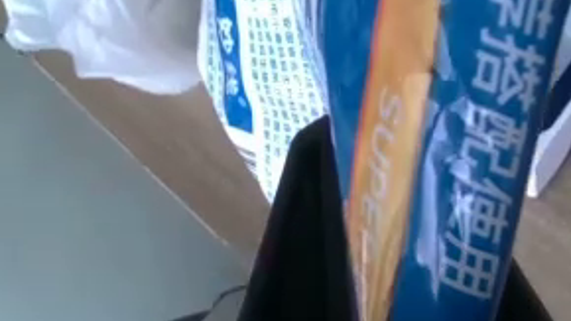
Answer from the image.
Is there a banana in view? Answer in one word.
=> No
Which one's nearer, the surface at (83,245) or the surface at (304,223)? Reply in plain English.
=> I'd say the surface at (304,223).
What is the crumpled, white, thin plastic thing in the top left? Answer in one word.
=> Bag
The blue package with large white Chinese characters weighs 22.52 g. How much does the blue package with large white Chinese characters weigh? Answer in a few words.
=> 22.52 g
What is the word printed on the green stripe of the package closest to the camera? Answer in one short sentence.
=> The stripe is orange, not green, and it reads SUPER.
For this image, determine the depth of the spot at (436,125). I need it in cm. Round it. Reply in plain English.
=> I'd estimate 5 cm.
